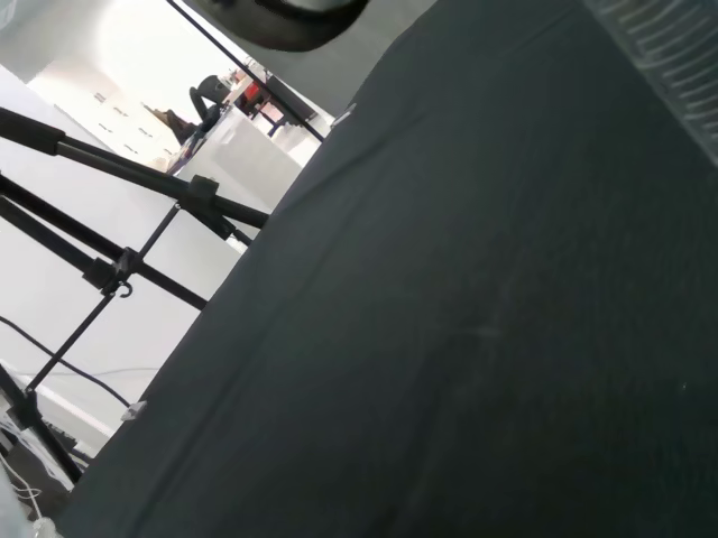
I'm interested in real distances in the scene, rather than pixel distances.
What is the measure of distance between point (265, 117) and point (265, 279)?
791.5cm

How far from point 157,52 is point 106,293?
7.665 meters

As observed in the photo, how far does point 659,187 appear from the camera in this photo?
9.44 inches

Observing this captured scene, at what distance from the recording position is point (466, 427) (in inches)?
9.18

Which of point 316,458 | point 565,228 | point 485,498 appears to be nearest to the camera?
point 485,498

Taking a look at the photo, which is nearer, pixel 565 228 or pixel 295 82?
pixel 565 228

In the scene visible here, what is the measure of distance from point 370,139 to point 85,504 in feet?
1.305

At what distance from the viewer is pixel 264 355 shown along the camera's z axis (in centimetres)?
45.8

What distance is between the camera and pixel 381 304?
0.361 metres

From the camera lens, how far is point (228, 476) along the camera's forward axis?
0.367 m

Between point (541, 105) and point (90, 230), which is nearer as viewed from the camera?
point (541, 105)

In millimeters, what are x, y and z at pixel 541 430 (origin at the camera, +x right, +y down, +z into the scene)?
(53, 48, 204)

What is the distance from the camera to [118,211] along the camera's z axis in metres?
2.527

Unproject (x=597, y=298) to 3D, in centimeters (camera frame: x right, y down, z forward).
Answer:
(7.7, 0.9, 22.5)

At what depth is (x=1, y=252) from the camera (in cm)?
218.2

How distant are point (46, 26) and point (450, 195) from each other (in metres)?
8.552

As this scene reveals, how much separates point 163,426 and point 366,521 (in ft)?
1.084

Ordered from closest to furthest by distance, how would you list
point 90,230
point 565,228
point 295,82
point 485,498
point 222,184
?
point 485,498, point 565,228, point 90,230, point 295,82, point 222,184

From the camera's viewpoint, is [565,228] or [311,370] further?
[311,370]

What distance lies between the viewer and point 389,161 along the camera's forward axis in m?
0.538

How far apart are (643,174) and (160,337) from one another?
2.390m

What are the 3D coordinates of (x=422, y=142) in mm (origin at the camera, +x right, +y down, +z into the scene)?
(44, -93, 502)

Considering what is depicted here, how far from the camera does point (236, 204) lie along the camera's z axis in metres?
0.808
